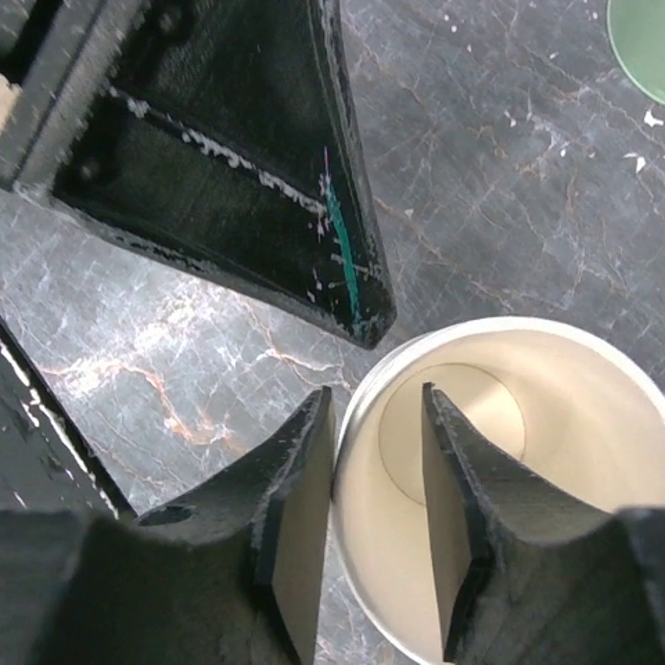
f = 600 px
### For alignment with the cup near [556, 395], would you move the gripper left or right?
right

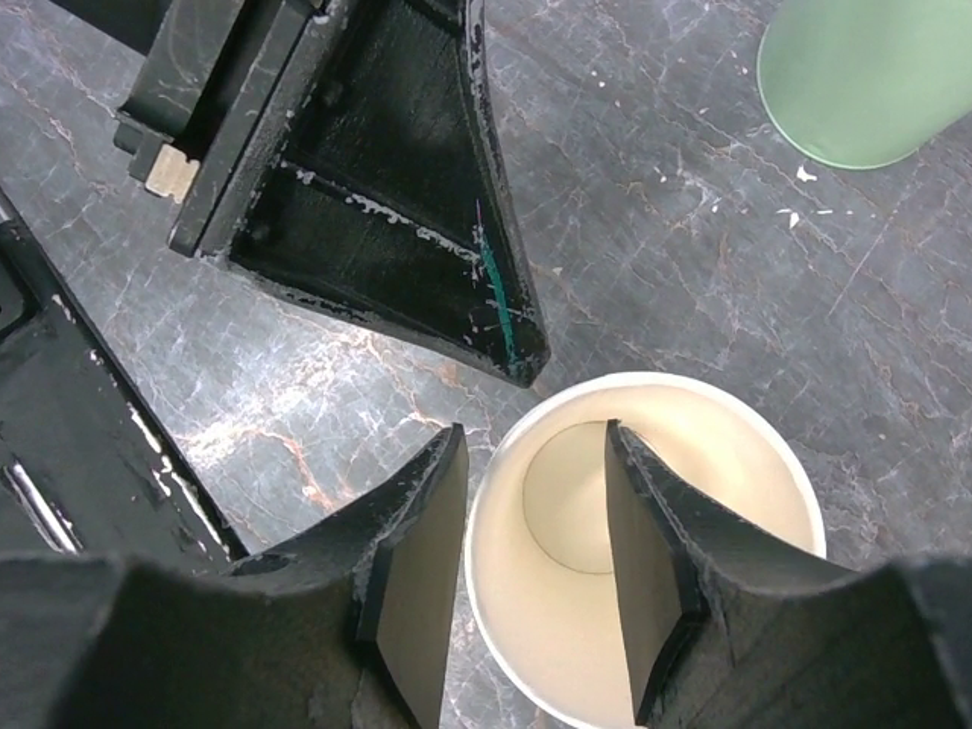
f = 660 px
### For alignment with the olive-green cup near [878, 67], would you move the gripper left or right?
right

